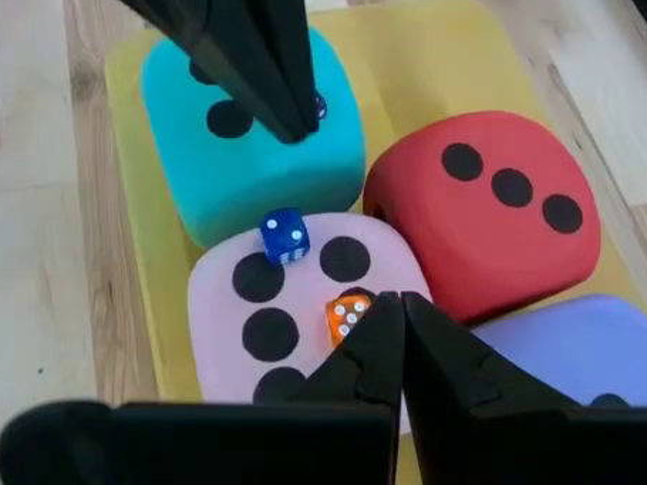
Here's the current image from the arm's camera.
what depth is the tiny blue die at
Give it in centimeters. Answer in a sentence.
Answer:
It's about 15.0 centimeters away.
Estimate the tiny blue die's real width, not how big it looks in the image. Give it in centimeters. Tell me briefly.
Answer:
Looks like 1.5 centimeters.
